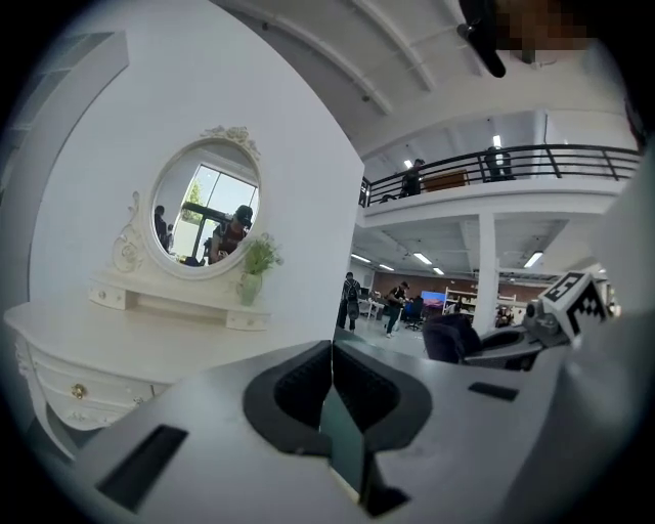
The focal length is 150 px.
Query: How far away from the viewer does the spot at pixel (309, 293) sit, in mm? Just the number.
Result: 896
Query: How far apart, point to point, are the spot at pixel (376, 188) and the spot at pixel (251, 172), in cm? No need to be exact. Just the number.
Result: 400
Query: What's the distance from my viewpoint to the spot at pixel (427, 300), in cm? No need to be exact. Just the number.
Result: 544
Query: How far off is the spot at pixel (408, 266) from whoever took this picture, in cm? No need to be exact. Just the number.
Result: 592
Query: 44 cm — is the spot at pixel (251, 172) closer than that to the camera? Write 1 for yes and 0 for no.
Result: 0
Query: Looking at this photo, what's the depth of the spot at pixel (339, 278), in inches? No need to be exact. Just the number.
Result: 42
